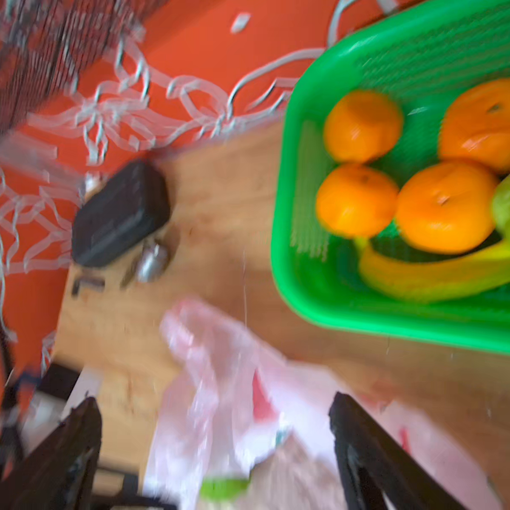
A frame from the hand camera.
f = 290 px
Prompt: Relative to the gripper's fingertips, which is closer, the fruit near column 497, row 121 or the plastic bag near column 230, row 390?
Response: The plastic bag

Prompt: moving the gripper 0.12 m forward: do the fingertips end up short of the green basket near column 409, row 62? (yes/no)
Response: Yes

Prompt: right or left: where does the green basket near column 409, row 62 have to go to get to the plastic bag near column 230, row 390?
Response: Left

